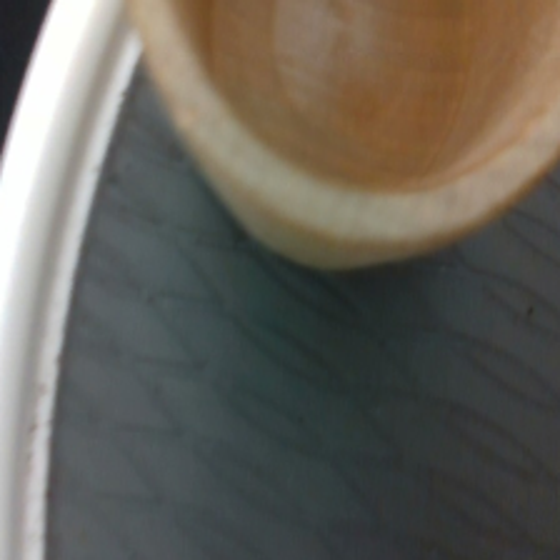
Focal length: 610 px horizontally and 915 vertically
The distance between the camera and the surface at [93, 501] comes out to 131 mm.
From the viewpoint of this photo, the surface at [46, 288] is 128 mm away.
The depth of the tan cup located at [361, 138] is 117 mm.
